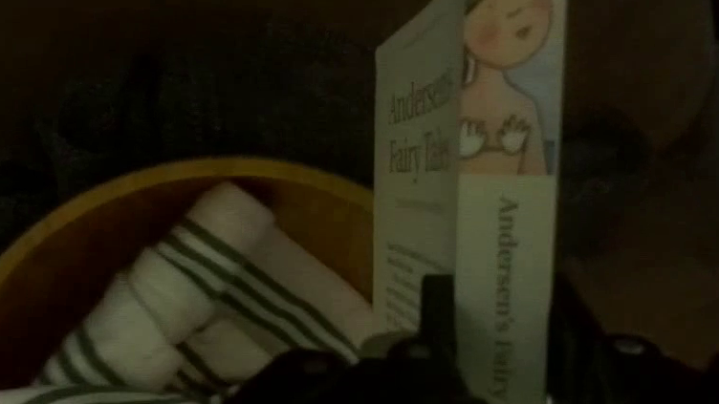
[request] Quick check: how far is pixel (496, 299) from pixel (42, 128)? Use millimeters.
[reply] 311
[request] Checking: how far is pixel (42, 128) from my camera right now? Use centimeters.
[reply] 38.3
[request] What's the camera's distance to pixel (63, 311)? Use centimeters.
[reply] 35.4
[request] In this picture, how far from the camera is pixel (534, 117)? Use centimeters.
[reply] 15.3
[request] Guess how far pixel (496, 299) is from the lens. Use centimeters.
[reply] 15.3
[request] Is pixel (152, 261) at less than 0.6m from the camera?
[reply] yes
